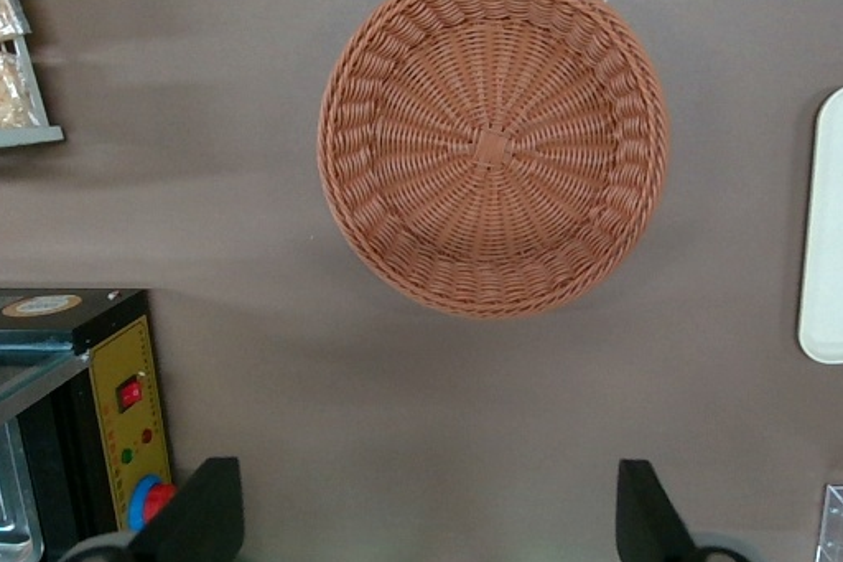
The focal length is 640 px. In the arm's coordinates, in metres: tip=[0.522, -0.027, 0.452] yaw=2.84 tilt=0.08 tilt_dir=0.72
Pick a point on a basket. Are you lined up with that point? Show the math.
Basket: at (494, 137)
Going straight down, the gripper lands at: (485, 211)
Offset right in the image ≈ 0.009 m
Offset up in the image ≈ 0.067 m
Image right, in the arm's axes = (cos(yaw), sin(yaw)) = (cos(2.84), sin(2.84)) = (-0.955, 0.297)
Image up, in the arm's axes = (-sin(yaw), cos(yaw)) = (-0.297, -0.955)
Move = offset right × image right + offset up × image up = 0.009 × (-0.955, 0.297) + 0.067 × (-0.297, -0.955) = (-0.028, -0.061) m
Goal = tip + move = (0.522, -0.027) + (-0.028, -0.061) = (0.494, -0.088) m
Distance to move = √((-0.028)² + (-0.061)²) = 0.067 m
Lined up (within 0.02 m)? 0.067 ≥ 0.02, so no
